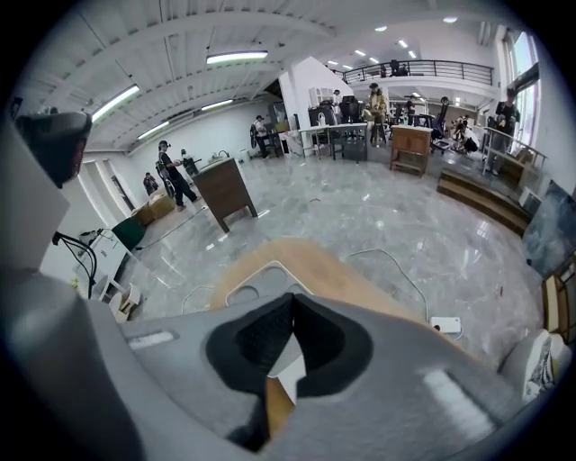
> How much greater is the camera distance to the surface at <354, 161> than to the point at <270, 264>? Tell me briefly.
Just about 7.6 feet.
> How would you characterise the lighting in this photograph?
Bright indoor lighting
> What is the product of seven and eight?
The product of seven and eight is fifty-six.
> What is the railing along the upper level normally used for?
It is normally used to prevent people from falling over the edge.
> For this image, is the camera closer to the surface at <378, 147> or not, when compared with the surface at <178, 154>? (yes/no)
Yes.
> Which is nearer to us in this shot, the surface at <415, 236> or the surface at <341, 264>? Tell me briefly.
Should be the surface at <341, 264>.
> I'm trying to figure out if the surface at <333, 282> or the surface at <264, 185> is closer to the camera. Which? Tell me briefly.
Closer: the surface at <333, 282>
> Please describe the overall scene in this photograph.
The photograph is a wide-angle view of a spacious room with white walls and a shiny grey floor. Several people are standing in the background among tables and wooden furniture, and an upper level with a railing is visible. Part of a grey gripper with dark fingers occupies the foreground.
